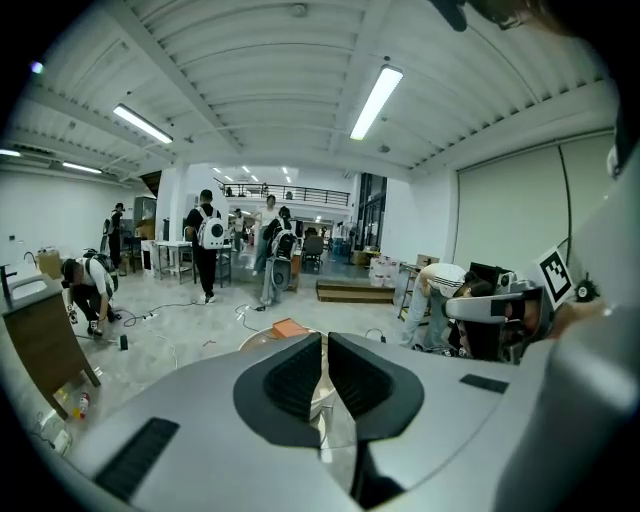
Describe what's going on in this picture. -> Several people, some wearing backpacks, are standing or bending over in a large white-walled indoor space, seen past a gripper through a wide-angle lens.
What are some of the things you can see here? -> People, backpacks, ceiling lights, cables, tables, boxes, a gripper
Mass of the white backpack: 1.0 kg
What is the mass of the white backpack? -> The white backpack has a mass of 1.0 kg.
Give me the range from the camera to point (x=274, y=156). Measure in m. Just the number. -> 2.77
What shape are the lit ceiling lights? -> Long, thin rectangles
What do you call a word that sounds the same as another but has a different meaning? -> It is called a homophone.
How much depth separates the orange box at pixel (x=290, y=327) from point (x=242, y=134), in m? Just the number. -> 1.26
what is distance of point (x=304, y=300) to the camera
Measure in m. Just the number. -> 2.59
